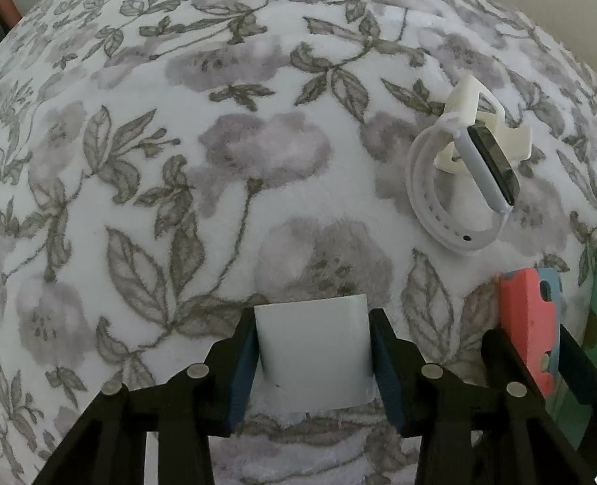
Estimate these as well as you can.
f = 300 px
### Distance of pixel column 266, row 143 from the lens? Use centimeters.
15 centimeters

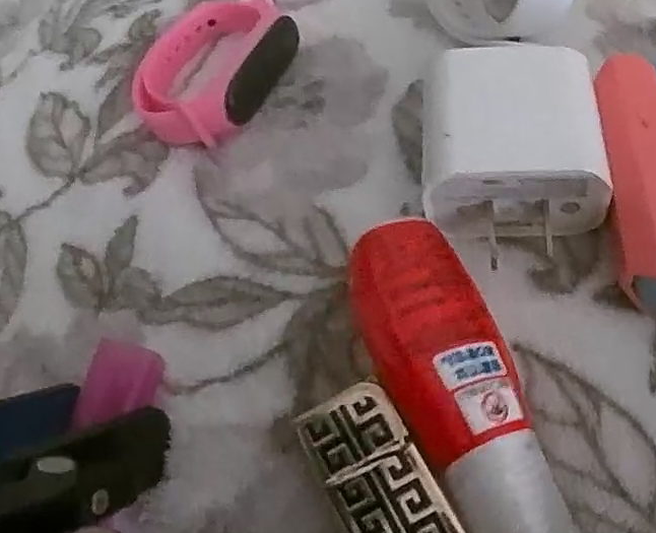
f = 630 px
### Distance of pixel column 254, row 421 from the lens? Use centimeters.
14 centimeters

